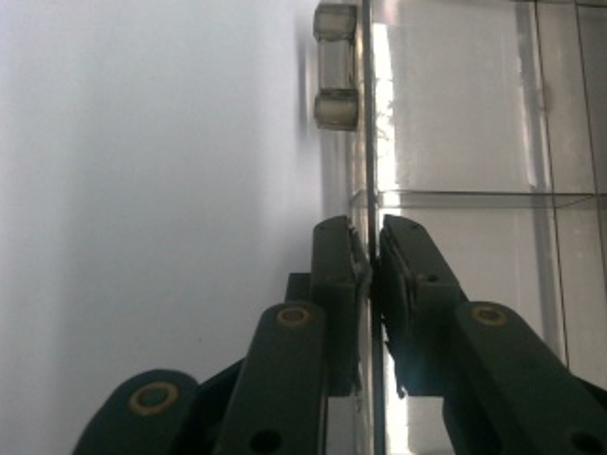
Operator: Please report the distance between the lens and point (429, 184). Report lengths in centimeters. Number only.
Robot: 12.9
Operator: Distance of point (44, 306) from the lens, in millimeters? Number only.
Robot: 117
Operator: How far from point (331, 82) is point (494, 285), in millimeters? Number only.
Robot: 82
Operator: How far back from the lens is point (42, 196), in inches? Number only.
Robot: 4.7
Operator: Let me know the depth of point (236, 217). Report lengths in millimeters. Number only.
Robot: 123
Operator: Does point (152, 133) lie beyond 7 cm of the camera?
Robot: yep
